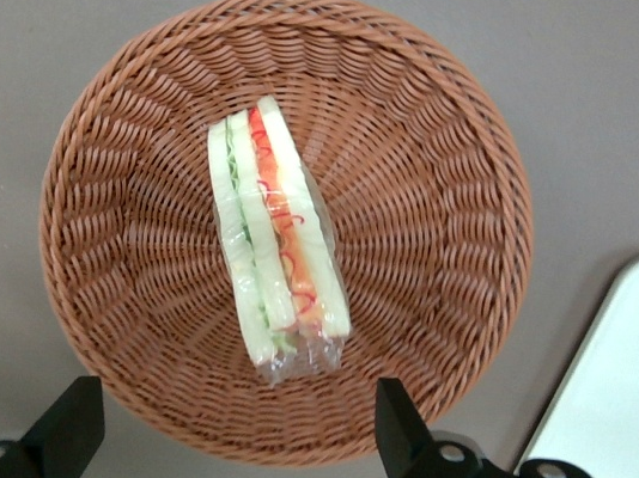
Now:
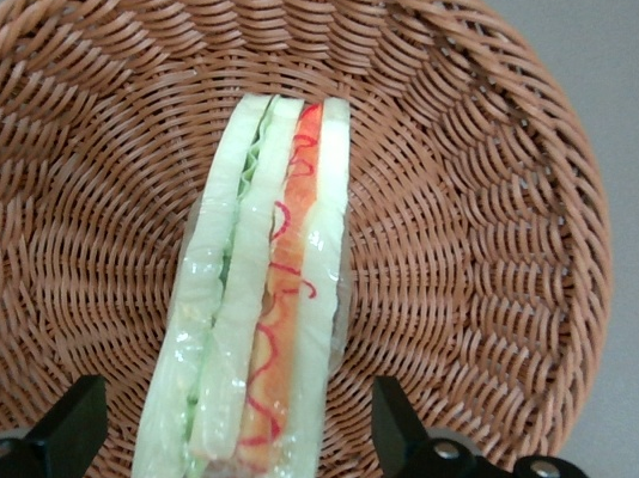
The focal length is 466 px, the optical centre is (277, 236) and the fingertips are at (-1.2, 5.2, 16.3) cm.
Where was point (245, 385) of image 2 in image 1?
[286, 286]
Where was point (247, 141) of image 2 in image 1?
[224, 155]
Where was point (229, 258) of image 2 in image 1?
[246, 226]
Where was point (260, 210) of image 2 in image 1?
[250, 191]
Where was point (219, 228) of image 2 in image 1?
[233, 213]
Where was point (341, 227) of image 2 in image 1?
[302, 175]
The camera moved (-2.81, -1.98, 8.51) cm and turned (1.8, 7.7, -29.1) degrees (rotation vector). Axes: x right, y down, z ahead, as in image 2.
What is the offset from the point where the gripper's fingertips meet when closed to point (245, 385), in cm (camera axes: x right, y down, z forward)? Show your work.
Match in image 1: (286, 286)
Lens distortion: small
Without the rotation = (286, 286) rotated by (-1.8, -7.7, 29.1) degrees = (196, 283)
Shift in y = 283 − 385 = -102 px
Pixels from centre = 283 − 236 = 47 px
Depth = (focal length × move down − pixels from centre × move ahead) / shift = (466 × (-1.98) − 47 × 8.51) / (-102) = (-922.68 − 399.97) / (-102) = -1322.65 / (-102) = 13.0 cm
Right of the camera = (x − centre x) × depth / focal length = (245 − 277) × 13.0 / 466 = -0.9 cm
Down from the camera = (y − centre y) × depth / focal length = (385 − 236) × 13.0 / 466 = 4.2 cm
Offset = (right, down, depth) − fingertips = (-0.9, 4.2, 13.0) − (-1.2, 5.2, 16.3) = (0.3, -1.0, -3.3) cm
Between the fingers? maybe
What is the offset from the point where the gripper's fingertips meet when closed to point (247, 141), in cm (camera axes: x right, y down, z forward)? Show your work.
Match in image 1: (224, 155)
Lens distortion: small
Without the rotation = (224, 155) rotated by (-1.8, -7.7, 29.1) degrees = (206, 137)
Shift in x = 206 − 247 = -41 px
Pixels from centre = 206 − 277 = -71 px
Depth = (focal length × move right − pixels from centre × move ahead) / shift = (466 × (-2.81) − (-71) × 8.51) / (-41) = (-1309.46 − (-604.21)) / (-41) = -705.25 / (-41) = 17.2 cm
Right of the camera = (x − centre x) × depth / focal length = (247 − 277) × 17.2 / 466 = -1.1 cm
Down from the camera = (y − centre y) × depth / focal length = (141 − 236) × 17.2 / 466 = -3.5 cm
Offset = (right, down, depth) − fingertips = (-1.1, -3.5, 17.2) − (-1.2, 5.2, 16.3) = (0.1, -8.7, 0.9) cm
Between the fingers? no
